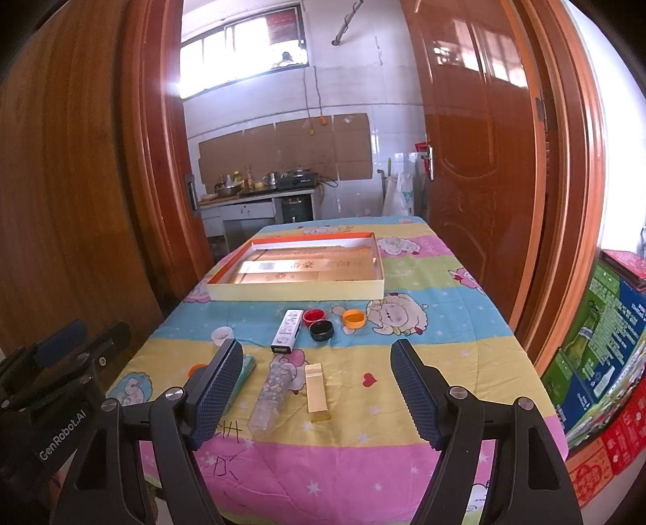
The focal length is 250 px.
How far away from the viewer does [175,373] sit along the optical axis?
25.8 centimetres

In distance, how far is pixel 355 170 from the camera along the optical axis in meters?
2.216

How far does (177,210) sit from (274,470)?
479 mm

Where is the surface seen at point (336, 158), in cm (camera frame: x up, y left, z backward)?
(112.4, -17.0, -218.5)

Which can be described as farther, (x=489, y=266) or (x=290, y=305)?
(x=489, y=266)

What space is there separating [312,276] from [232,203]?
67.91 inches

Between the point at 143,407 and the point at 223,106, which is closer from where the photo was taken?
the point at 143,407

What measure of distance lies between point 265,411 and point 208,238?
2302 mm

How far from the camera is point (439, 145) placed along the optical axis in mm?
939

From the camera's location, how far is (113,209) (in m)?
0.280

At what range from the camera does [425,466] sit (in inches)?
5.48

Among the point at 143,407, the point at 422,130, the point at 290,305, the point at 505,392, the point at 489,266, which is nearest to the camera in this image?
the point at 143,407

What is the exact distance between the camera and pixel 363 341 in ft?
0.956

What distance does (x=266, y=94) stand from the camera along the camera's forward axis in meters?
1.945

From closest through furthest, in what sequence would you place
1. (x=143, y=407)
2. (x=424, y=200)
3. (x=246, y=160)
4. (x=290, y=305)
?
(x=143, y=407), (x=290, y=305), (x=424, y=200), (x=246, y=160)

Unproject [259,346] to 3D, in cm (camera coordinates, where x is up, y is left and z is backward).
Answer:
(-8.9, 7.4, -30.1)

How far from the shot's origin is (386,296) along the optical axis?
37.5 cm

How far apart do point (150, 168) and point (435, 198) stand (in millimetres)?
1216

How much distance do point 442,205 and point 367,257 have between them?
0.798 meters

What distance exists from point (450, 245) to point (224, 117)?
2432mm

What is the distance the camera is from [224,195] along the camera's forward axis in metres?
2.055

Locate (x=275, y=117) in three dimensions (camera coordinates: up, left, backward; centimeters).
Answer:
(154.9, 41.7, -205.1)

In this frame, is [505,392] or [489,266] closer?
[505,392]
